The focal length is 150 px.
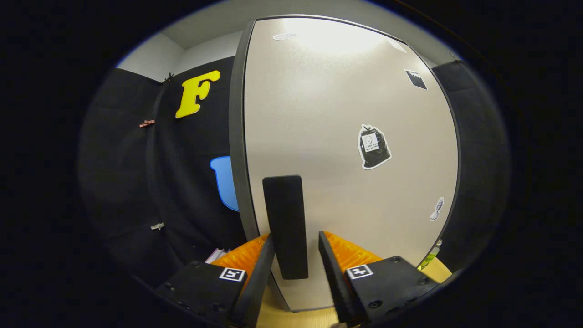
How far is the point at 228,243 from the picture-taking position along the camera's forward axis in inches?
24.01

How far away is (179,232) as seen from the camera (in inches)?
21.95

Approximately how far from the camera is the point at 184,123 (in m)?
0.553

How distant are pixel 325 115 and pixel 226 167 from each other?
0.563m

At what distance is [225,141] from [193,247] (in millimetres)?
688

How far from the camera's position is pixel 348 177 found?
13.8cm

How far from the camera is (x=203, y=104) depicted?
553 mm

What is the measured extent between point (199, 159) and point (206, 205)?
0.244 meters

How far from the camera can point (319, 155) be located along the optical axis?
0.435ft

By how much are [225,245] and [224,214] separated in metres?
0.209

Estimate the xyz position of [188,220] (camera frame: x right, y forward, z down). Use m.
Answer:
(-0.546, 0.576, 0.297)

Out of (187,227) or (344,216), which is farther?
(187,227)

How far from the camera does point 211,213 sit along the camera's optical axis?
1.955 feet

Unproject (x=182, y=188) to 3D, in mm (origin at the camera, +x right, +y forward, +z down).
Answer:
(-545, 570, 102)

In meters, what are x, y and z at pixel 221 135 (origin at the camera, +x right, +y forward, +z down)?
(-0.326, 0.585, -0.174)

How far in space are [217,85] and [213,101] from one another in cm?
10.8

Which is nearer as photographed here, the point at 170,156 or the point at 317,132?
the point at 317,132

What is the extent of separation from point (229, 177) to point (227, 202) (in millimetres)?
131

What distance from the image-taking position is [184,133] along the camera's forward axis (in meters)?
0.560

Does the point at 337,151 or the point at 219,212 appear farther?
the point at 219,212

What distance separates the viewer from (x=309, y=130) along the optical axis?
0.424 feet
